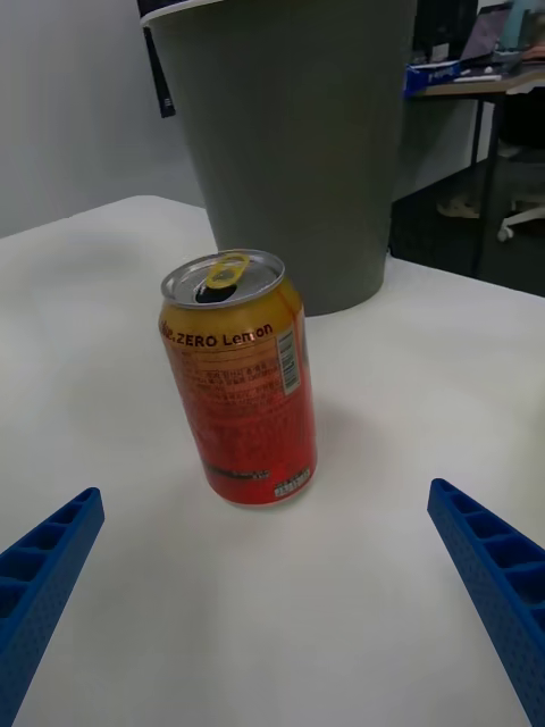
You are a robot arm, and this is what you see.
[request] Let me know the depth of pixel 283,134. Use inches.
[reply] 12.2 in.
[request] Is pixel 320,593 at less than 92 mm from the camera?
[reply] No.
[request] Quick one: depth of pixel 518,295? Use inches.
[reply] 15.1 in.
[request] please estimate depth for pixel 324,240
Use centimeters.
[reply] 36.2 cm.
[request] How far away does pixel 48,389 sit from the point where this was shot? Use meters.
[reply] 0.365 m.
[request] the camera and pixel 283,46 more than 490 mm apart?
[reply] No.
